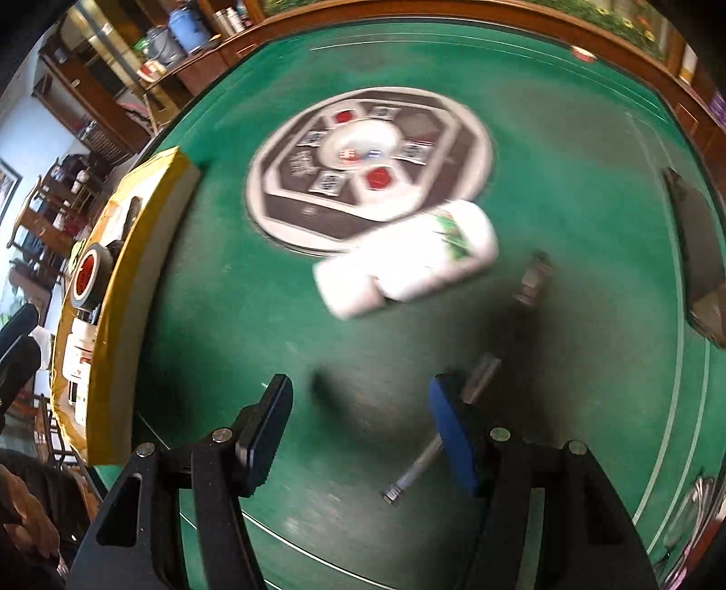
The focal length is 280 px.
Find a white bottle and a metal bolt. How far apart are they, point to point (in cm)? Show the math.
White bottle: pixel (409, 259), depth ~ 11.7 cm
Metal bolt: pixel (427, 459), depth ~ 11.5 cm
Offset across the image ~ 9.3 cm
Depth offset = 11.7 - 11.5 = 0.2 cm
Straight-line distance = sqrt(offset across the image**2 + depth offset**2) = sqrt(9.3**2 + 0.2**2) = 9.3 cm
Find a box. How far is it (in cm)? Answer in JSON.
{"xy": [150, 282], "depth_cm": 18.4}
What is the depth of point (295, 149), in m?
0.205
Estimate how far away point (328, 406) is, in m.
0.134
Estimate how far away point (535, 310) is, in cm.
12.4
